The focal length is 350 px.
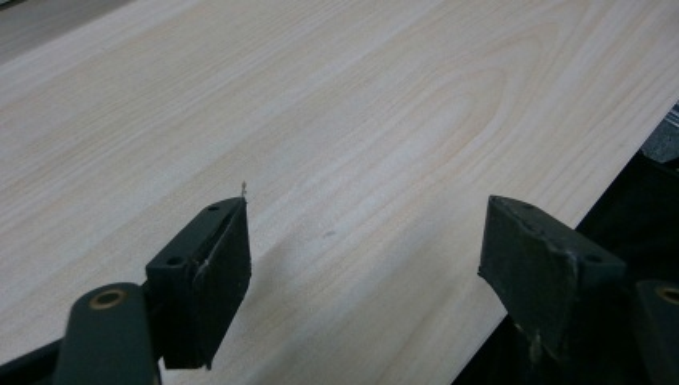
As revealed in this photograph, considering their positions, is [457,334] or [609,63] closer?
[457,334]

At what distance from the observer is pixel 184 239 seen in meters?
0.071

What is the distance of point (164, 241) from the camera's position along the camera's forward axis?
120mm

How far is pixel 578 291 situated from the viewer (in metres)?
0.065

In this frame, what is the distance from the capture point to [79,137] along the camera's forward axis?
13.6cm

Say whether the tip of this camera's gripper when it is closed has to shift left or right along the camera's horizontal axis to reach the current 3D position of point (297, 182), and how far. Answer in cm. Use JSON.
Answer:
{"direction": "left", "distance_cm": 2.6}

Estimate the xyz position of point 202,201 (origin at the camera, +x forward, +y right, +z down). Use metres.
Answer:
(0.127, -0.050, 0.003)

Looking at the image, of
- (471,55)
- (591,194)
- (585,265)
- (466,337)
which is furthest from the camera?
(471,55)

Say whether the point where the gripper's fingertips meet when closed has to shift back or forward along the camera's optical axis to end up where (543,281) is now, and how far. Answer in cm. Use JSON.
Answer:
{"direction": "back", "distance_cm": 4.1}

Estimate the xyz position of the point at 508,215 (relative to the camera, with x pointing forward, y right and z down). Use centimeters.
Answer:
(8.4, 4.1, 0.6)

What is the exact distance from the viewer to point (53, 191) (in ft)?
0.415

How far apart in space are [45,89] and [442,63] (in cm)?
17.2

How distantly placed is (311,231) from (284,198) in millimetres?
16

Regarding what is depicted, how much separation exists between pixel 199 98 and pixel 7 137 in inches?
2.92

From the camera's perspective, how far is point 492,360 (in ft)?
0.354

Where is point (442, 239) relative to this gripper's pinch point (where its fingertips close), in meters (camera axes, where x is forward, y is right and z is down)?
(0.010, 0.027, 0.009)

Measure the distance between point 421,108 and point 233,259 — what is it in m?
0.102

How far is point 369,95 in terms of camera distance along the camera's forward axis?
149mm

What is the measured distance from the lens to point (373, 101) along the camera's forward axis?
0.147 meters

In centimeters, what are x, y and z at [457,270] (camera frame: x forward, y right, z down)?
(11.9, 4.0, 2.7)

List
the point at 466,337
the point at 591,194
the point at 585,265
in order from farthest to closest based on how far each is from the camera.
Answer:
the point at 591,194, the point at 466,337, the point at 585,265

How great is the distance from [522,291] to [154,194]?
4.80 inches

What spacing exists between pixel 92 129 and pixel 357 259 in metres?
0.117

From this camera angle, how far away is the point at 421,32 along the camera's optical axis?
0.165 metres

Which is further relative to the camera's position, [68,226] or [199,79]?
[199,79]

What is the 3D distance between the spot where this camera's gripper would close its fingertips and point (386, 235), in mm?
14

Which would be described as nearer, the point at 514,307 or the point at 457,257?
the point at 514,307
